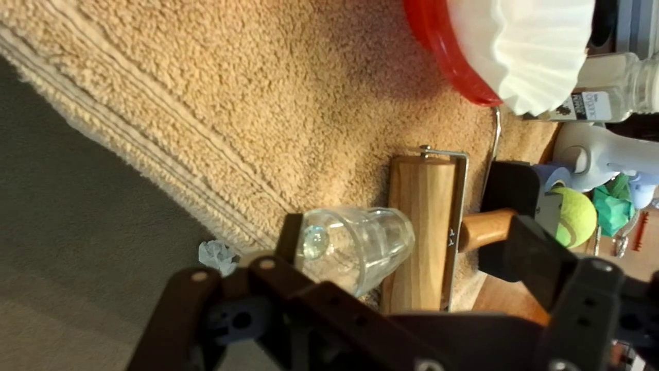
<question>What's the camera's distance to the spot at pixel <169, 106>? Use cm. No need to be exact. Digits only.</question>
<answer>16</answer>
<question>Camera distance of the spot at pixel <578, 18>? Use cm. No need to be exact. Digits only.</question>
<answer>25</answer>
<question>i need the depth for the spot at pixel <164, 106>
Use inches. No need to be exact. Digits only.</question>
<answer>6</answer>
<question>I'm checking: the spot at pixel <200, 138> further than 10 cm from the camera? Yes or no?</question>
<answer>yes</answer>
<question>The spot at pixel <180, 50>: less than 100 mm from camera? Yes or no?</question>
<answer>no</answer>
